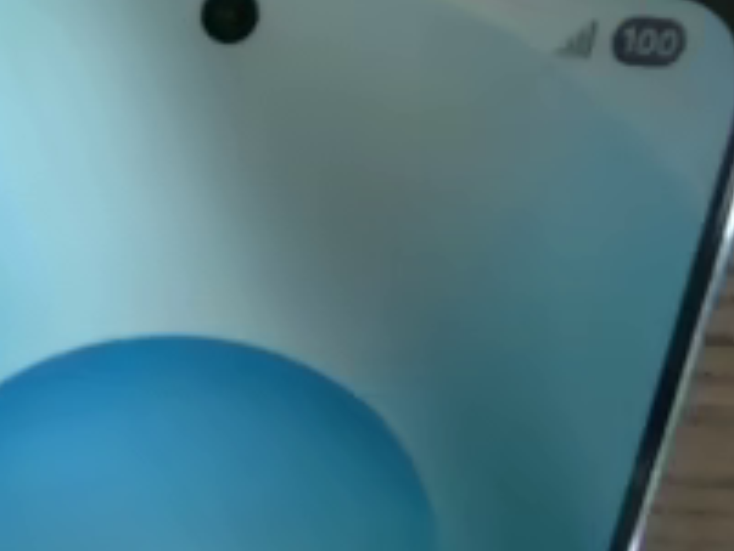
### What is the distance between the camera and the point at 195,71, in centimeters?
Roughly 7.2 cm.

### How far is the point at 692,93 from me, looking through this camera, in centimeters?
Roughly 8.2 cm.

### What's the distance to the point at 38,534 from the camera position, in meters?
Roughly 0.079 m.

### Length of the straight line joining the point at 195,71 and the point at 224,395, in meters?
Roughly 0.022 m.

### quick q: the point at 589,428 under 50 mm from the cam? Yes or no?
No.

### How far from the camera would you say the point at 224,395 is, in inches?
Roughly 3.1 in.

